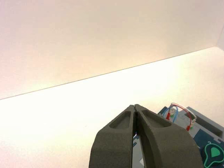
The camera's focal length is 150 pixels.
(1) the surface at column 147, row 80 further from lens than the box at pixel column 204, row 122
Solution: Yes
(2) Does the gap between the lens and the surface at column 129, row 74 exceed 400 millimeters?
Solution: Yes
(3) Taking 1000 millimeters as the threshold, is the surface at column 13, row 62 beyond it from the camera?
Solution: No
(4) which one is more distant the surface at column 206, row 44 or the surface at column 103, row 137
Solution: The surface at column 206, row 44
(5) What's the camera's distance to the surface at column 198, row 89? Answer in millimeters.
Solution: 589 millimeters
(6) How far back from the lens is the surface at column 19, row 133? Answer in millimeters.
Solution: 521 millimeters
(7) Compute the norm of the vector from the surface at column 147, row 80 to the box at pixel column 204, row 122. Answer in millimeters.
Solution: 298 millimeters
